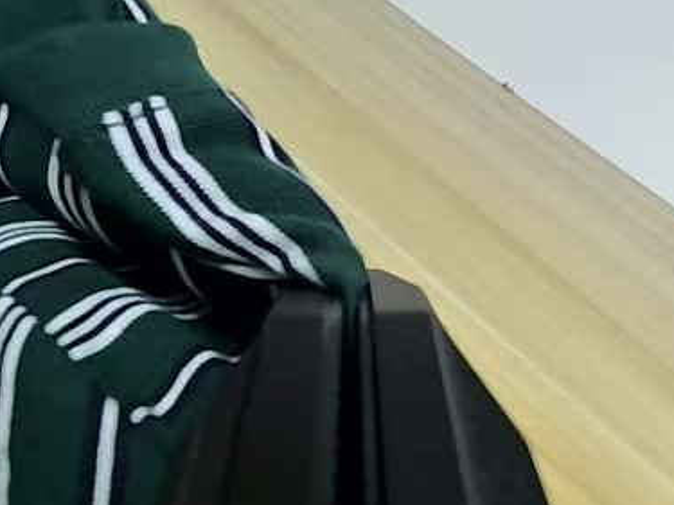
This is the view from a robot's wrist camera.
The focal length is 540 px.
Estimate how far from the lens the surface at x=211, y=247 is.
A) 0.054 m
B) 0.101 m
B
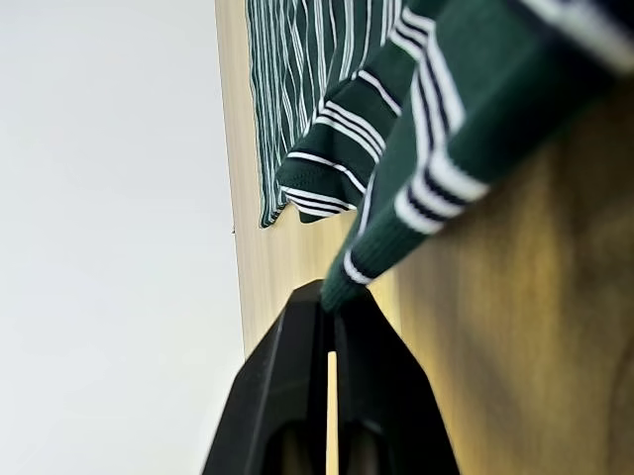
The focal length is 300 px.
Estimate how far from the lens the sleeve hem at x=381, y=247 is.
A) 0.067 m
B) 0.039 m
A
